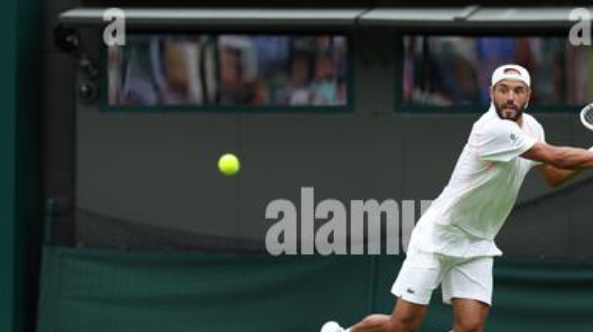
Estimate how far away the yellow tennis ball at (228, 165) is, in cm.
1690.6
